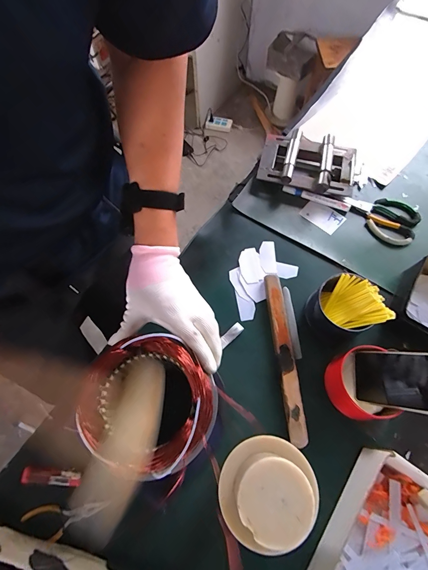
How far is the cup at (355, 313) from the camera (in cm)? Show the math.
Edge pixels: (307, 322), (379, 290)
True size: about 13.2 cm
Size in the image = sqrt((379 - 307)^2 + (322 - 290)^2) = 79 px
Focal length: about 300 px
Depth = focal length * true size / size in the image = 300 * 13.2 / 79 = 50.1 cm
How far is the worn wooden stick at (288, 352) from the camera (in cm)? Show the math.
Edge pixels: (271, 274), (300, 449)
True size: about 29.5 cm
Size in the image = sqrt((300 - 271)^2 + (449 - 274)^2) = 177 px
Depth = focal length * true size / size in the image = 300 * 29.5 / 177 = 50.0 cm
